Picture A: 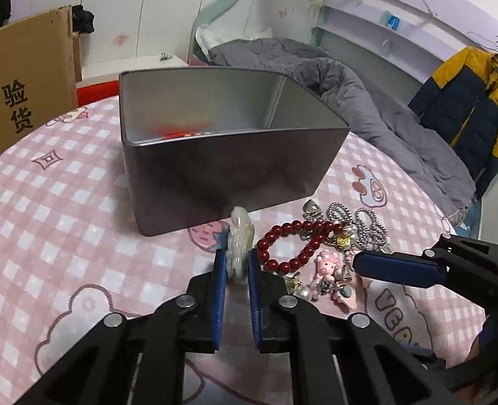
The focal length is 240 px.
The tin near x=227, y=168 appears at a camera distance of 0.119 m.
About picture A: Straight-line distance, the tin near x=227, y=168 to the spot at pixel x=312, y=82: 1.142 m.
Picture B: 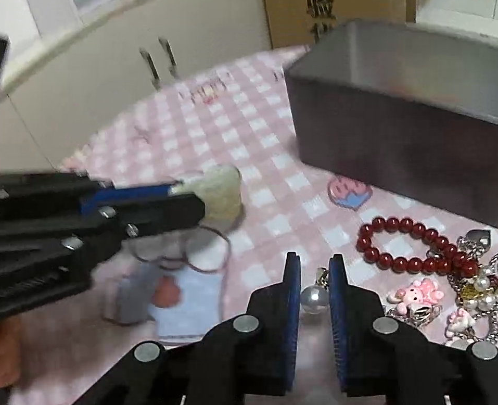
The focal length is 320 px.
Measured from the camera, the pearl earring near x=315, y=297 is 0.133 m away.
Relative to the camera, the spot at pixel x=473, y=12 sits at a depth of 1.053 m.
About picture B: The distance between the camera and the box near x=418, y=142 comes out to 0.137 m.
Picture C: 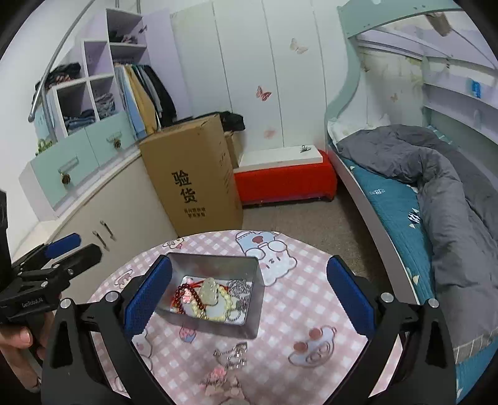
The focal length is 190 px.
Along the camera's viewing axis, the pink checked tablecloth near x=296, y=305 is 0.232 m out.
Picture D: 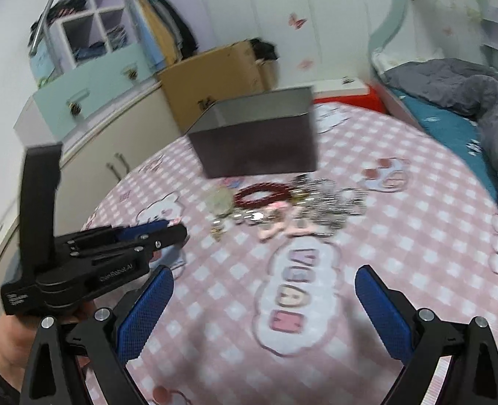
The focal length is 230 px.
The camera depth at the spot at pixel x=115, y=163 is 0.800 m.
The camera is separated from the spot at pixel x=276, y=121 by 0.206 m.
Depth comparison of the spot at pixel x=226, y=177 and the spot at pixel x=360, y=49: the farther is the spot at pixel x=360, y=49.
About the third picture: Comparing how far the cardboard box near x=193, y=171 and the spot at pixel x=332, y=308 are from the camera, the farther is the cardboard box near x=193, y=171.
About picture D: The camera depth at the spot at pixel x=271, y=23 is 1.233 m.
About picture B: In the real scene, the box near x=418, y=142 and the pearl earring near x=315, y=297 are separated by 0.089 m, point to point.
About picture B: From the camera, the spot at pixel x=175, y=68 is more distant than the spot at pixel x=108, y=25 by 0.214 m.
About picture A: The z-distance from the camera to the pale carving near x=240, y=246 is 0.125 m.
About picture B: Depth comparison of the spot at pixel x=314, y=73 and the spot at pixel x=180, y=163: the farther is the spot at pixel x=180, y=163.
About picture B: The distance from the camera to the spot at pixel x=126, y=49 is 0.685 m.
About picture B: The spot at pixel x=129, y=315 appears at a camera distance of 0.168 m.
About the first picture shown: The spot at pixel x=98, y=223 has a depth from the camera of 0.127 m.
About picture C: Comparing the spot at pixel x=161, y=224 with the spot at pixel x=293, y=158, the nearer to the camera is the spot at pixel x=161, y=224.
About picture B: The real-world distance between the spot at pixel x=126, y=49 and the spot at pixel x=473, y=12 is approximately 1.504 m.
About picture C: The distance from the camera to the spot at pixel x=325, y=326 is 0.197 m.
